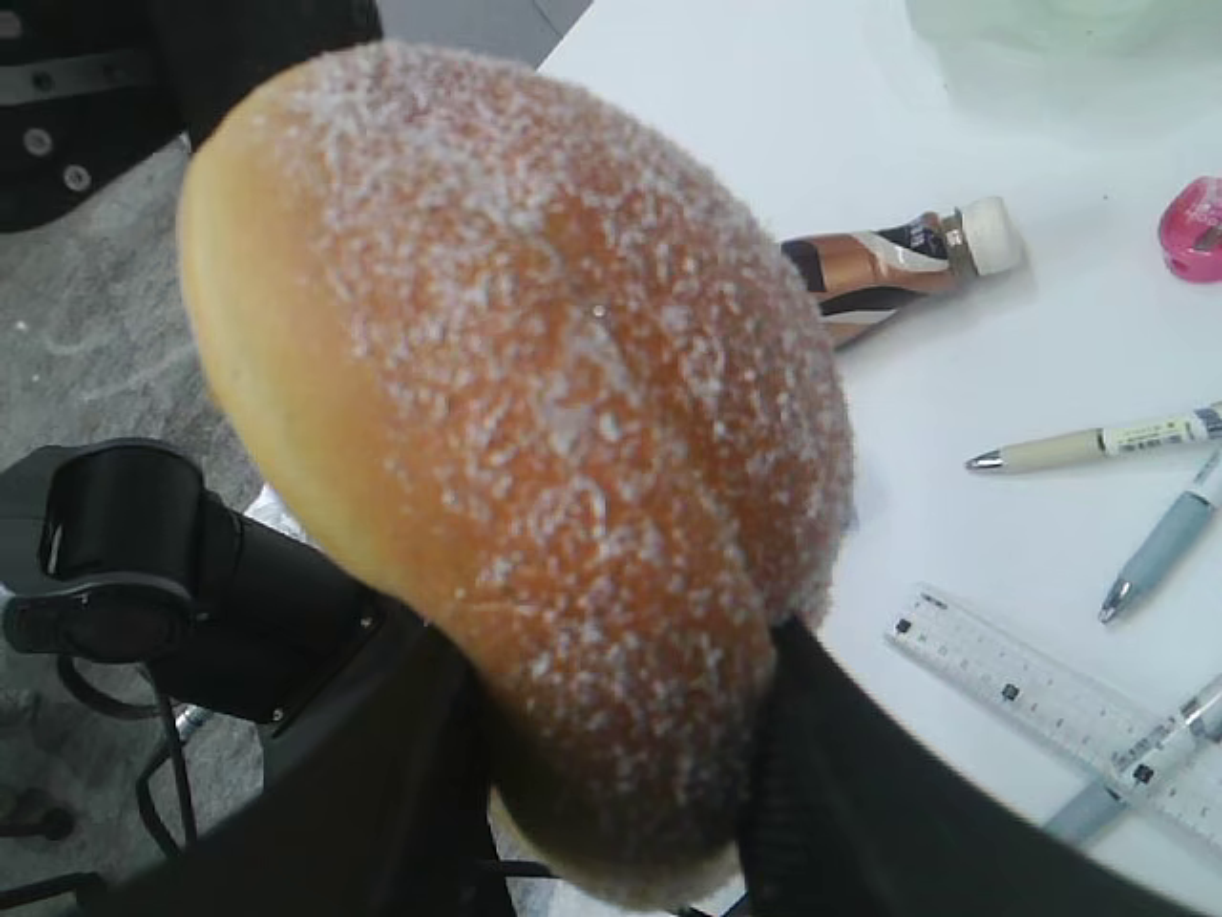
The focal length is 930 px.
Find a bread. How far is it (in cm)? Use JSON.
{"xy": [524, 367], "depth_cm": 8.4}
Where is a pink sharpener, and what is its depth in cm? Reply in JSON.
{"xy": [1190, 228], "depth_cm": 37.5}
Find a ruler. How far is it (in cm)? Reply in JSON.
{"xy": [1058, 705], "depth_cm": 34.0}
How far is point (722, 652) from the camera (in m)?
0.088
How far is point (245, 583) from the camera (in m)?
0.489
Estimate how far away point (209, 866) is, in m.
0.065
